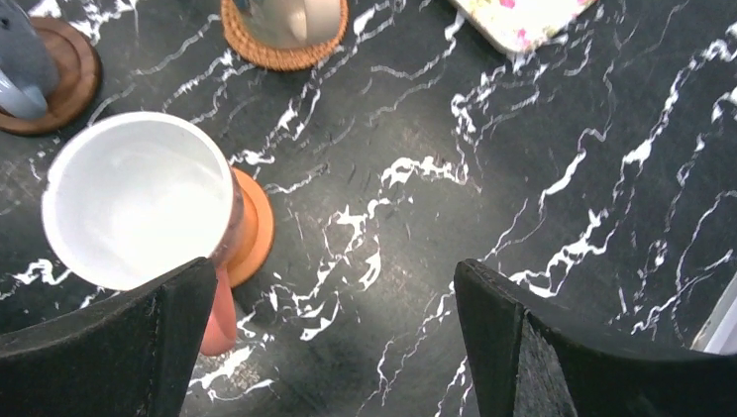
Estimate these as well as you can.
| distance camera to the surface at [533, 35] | 35.2 centimeters |
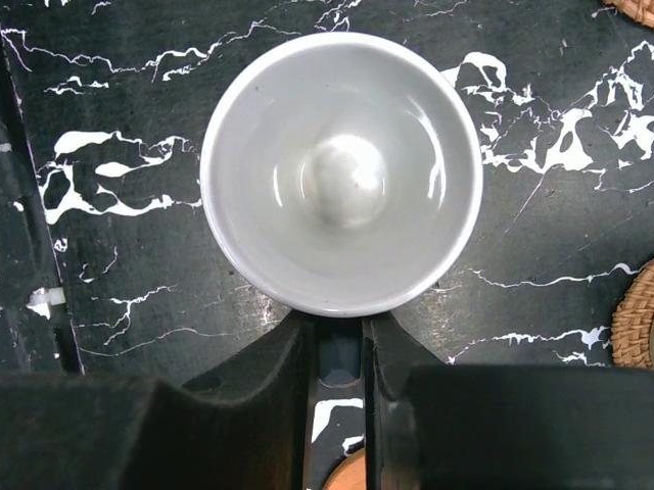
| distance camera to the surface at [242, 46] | 19.6 centimeters |
